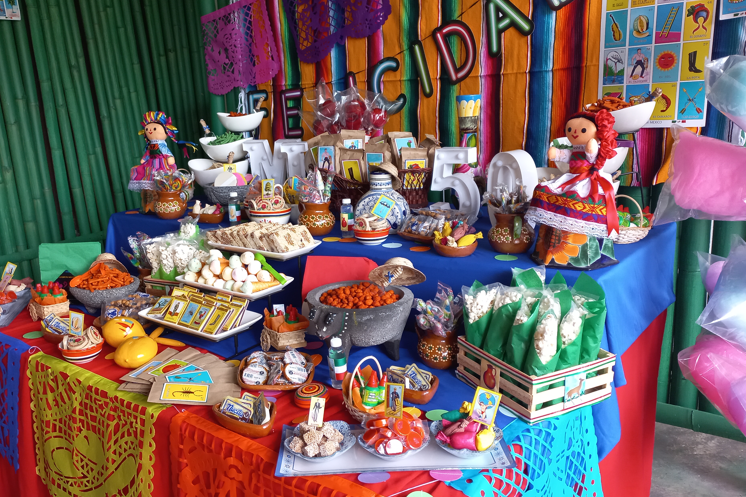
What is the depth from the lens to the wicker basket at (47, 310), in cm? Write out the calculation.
Edge pixels: (28, 308), (69, 309)
Physical span parallel to the image plane ~ 13.2 cm
Apparent span = sqrt((69 - 28)**2 + (309 - 308)**2) = 41 px
Focal length ~ 670 px
Depth = focal length * physical span / apparent span = 670 * 13.2 / 41 = 215.7 cm
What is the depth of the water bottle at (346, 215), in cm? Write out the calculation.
Edge pixels: (346, 197), (347, 237)
Physical span parallel to the image plane ~ 12.1 cm
Apparent span = sqrt((347 - 346)**2 + (237 - 197)**2) = 40 px
Depth = focal length * physical span / apparent span = 670 * 12.1 / 40 = 202.7 cm
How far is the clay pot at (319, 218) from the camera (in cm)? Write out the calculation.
Edge pixels: (298, 218), (335, 219)
Physical span parallel to the image plane ~ 11.0 cm
Apparent span = sqrt((335 - 298)**2 + (219 - 218)**2) = 37 px
Depth = focal length * physical span / apparent span = 670 * 11.0 / 37 = 199.2 cm
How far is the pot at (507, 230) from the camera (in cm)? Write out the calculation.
Edge pixels: (488, 233), (534, 233)
Physical span parallel to the image plane ~ 11.9 cm
Apparent span = 534 - 488 = 46 px
Depth = focal length * physical span / apparent span = 670 * 11.9 / 46 = 173.3 cm
